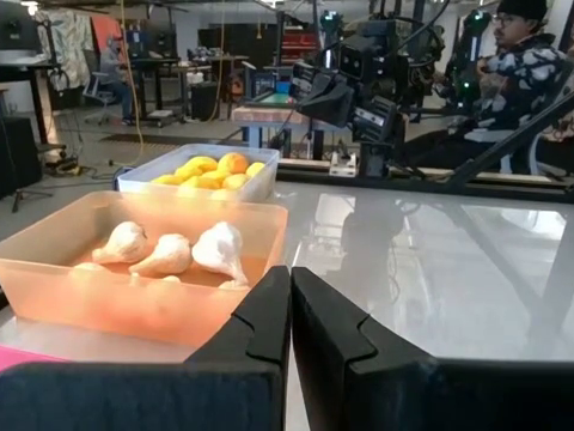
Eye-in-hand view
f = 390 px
Question: distance from camera to the point at (460, 181), in cm? A rough figure will do. Leave out the unit.
Answer: 70

Question: As seen in the photo, which lies farther from the camera: the point at (434, 341) or the point at (353, 34)?
Answer: point at (353, 34)

Question: Would the point at (178, 54) be more than 1000 centimetres from the camera in this shot?
Answer: No.

Question: Can you tell how far the point at (353, 263) is from the camera, in cm? A rough figure will do. Leave out the unit.
Answer: 46

Question: How far from the camera would you say the point at (191, 189) is, in cm? A rough figure will do. Leave out the unit.
Answer: 49

Question: How far from the camera would you say the point at (402, 53) is, in cm? A rough figure will do. Leave out the unit.
Answer: 61

Question: What's the spatial distance between the point at (434, 341) and the point at (178, 54), in cm? A rough figure will do. Leave out the unit.
Answer: 513

